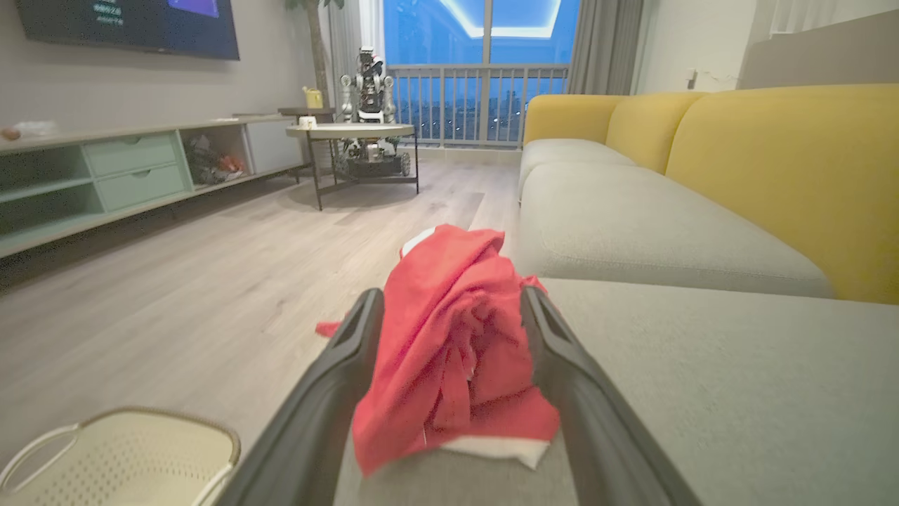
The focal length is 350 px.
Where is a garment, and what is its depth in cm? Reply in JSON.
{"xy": [456, 351], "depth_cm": 24.4}
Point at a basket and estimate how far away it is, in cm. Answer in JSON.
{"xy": [120, 457], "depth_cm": 58.5}
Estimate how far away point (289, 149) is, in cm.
235.5
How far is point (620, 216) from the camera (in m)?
0.761
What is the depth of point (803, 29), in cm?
124.8
